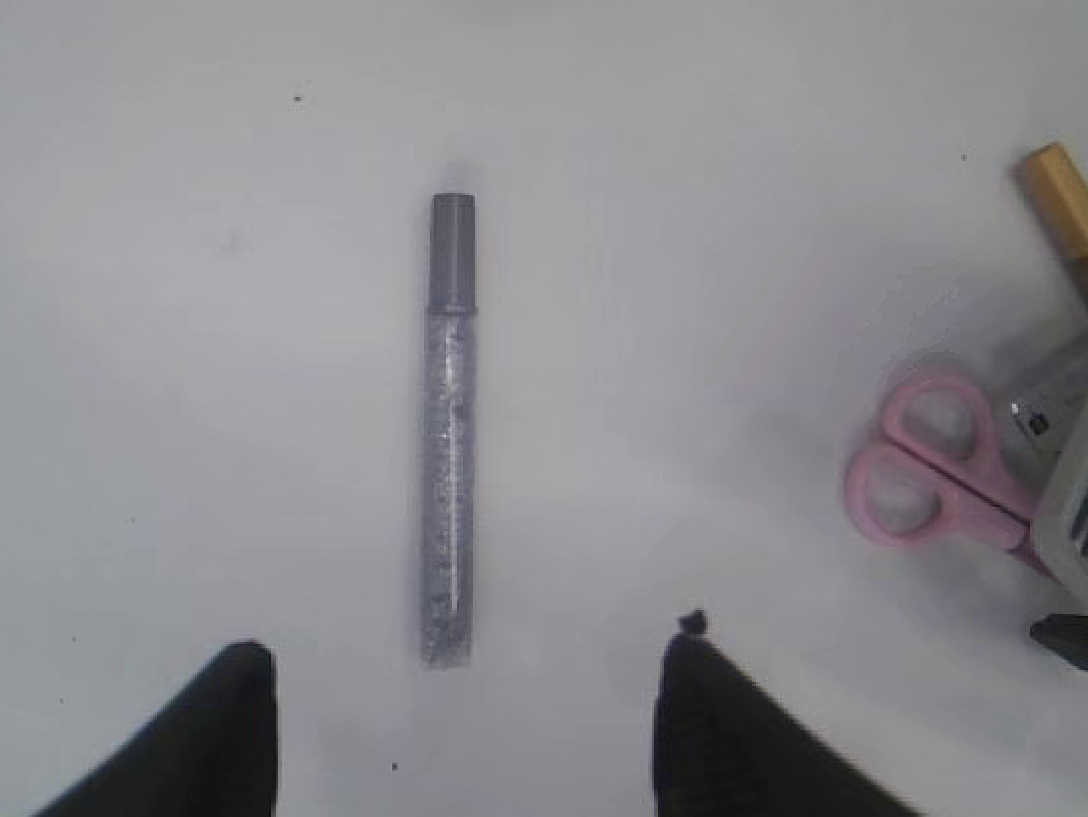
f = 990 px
| object length the silver glue pen located at (x=447, y=431) (centimeters) | 12.7 |
| the silver glue pen located at (x=447, y=431) width across (centimeters) | 1.4 |
